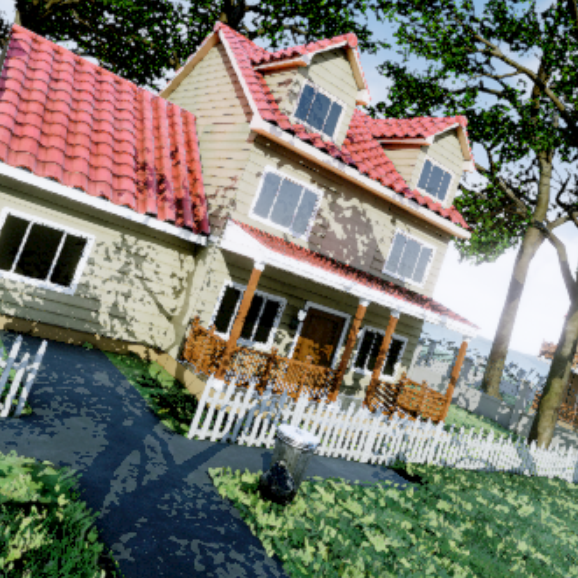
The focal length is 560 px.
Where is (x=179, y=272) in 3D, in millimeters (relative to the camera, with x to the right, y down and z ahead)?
(-2712, -493, 13872)

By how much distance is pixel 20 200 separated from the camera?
11.4 meters

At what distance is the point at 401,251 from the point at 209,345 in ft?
23.7

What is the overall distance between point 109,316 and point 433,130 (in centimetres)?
1057

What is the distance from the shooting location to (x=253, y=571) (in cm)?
676

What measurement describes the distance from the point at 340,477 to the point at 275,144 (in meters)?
7.62

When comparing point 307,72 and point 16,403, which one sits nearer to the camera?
point 16,403

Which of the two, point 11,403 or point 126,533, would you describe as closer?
point 126,533

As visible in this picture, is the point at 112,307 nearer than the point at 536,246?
Yes

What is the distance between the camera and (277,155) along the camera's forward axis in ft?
44.9

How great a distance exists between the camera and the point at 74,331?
12.7 metres

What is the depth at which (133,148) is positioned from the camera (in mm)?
13518

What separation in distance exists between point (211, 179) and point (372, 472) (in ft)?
26.0

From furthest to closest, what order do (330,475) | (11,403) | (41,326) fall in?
(41,326) → (330,475) → (11,403)

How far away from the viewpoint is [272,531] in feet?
25.7

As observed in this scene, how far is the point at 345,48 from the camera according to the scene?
13991 millimetres

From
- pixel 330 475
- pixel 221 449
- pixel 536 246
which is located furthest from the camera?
pixel 536 246

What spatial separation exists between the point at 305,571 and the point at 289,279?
8358 millimetres

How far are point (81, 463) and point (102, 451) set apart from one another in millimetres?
606

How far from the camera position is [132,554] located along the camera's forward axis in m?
6.17

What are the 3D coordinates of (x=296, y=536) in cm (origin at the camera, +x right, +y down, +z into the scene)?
(9, 311, 769)

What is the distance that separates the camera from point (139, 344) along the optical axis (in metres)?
13.7

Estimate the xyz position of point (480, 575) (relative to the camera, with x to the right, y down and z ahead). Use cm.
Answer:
(288, 422, 913)
